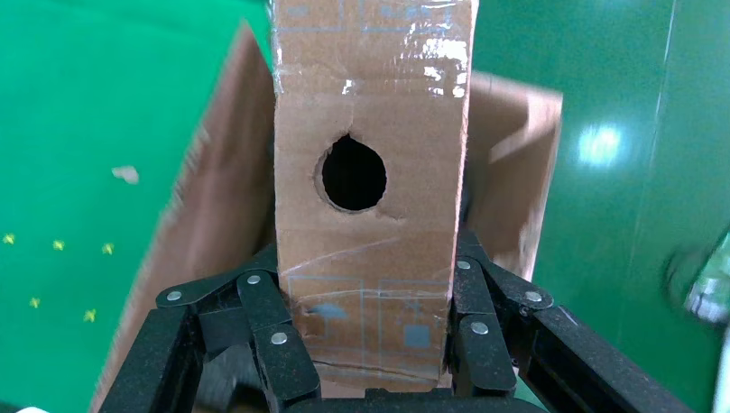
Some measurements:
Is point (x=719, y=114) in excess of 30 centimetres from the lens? yes
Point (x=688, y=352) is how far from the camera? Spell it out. fifty-two centimetres
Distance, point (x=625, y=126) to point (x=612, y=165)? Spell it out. six centimetres
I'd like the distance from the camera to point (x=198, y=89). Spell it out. fifty-two centimetres
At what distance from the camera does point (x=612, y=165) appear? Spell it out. fifty-three centimetres
